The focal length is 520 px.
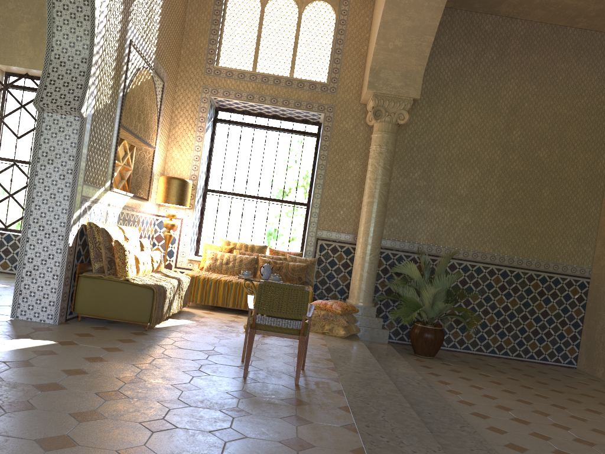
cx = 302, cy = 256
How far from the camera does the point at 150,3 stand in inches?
393

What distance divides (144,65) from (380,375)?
7.32m

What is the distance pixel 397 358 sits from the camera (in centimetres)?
1008

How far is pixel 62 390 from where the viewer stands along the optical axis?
4.99 metres

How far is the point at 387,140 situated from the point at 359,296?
11.9 ft

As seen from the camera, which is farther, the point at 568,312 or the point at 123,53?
the point at 568,312

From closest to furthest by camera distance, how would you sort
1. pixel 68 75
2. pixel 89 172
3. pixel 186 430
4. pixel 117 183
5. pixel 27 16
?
pixel 186 430
pixel 68 75
pixel 89 172
pixel 117 183
pixel 27 16

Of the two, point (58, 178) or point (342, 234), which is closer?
point (58, 178)

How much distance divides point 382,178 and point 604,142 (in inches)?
231

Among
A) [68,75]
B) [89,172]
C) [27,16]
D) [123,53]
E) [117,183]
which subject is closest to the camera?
[68,75]

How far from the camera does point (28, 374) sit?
5.32 metres

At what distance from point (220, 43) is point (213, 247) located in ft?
16.7

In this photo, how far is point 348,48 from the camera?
503 inches

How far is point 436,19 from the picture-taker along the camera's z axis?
10.8 meters

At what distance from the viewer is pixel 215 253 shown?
12122 mm

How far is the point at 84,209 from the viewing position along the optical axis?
27.0ft

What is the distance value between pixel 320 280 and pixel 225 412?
8008mm

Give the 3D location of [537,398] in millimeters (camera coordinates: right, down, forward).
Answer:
(4144, 2502, 9230)

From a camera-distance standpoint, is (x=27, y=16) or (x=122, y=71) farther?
(x=27, y=16)

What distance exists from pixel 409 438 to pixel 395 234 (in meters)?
8.28

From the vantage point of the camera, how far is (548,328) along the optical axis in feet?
42.8

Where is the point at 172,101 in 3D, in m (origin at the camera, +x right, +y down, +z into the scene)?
(-3.13, -3.71, 12.57)

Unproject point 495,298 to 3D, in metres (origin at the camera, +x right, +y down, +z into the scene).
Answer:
(4.80, 1.04, 13.01)
